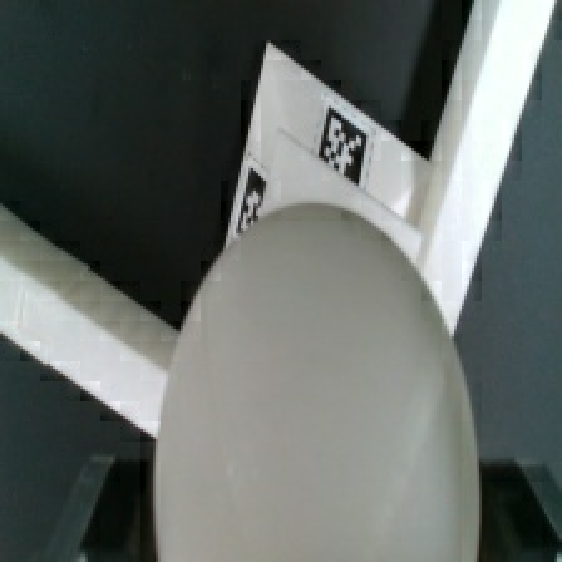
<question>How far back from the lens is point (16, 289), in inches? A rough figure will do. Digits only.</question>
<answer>7</answer>
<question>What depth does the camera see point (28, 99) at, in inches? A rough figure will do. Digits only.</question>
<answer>8</answer>
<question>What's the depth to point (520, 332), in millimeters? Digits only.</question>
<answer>209</answer>
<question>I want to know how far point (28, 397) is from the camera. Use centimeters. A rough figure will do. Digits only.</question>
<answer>22</answer>
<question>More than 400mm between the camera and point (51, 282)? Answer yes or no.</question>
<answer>No</answer>
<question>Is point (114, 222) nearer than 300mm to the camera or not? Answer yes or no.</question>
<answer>Yes</answer>
